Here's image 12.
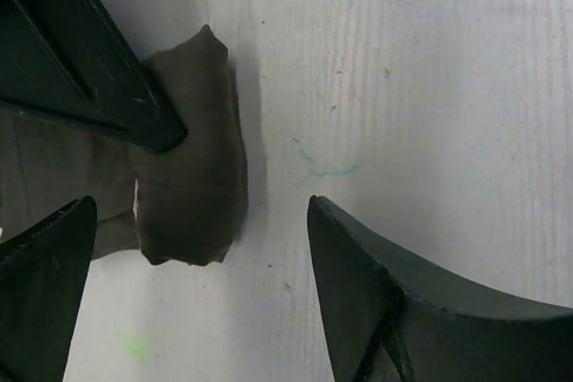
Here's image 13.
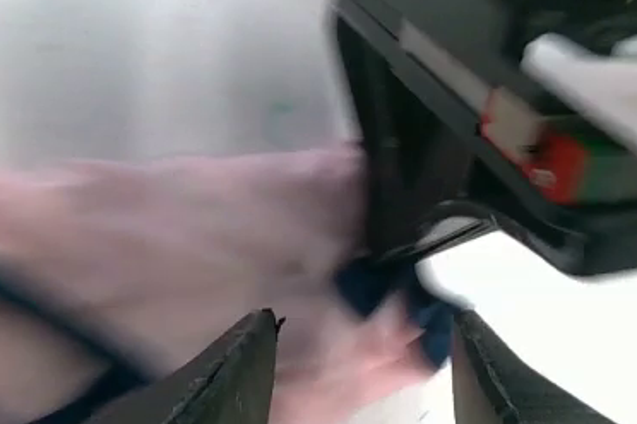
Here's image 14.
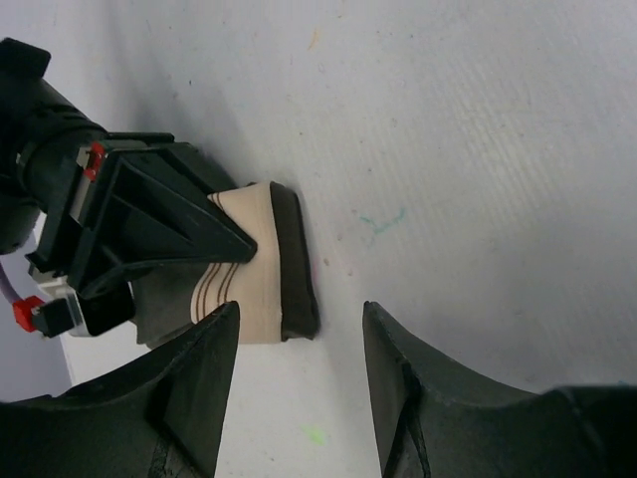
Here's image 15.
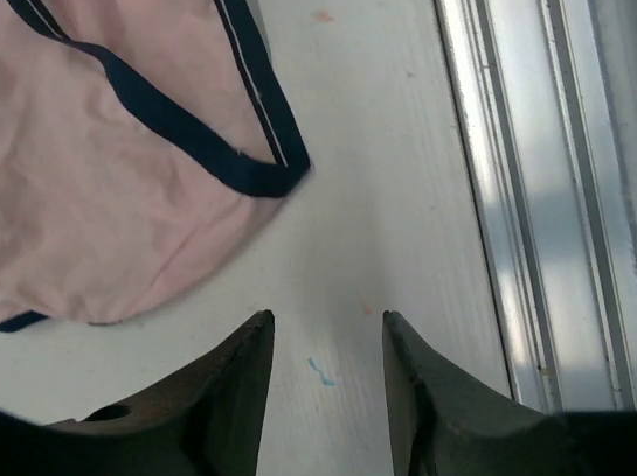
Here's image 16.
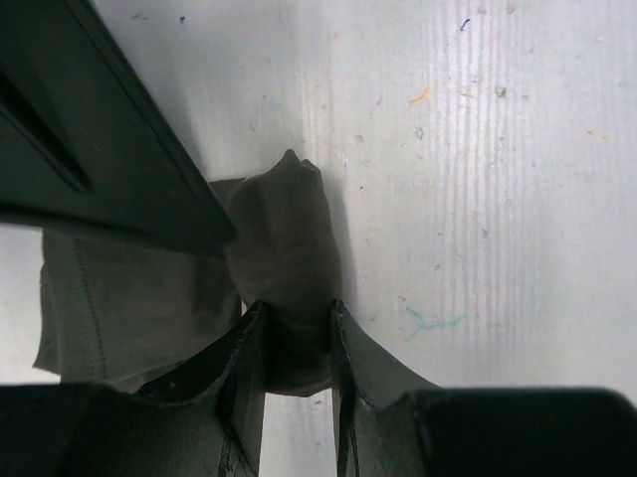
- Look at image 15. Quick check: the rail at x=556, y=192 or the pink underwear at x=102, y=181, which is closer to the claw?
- The rail.
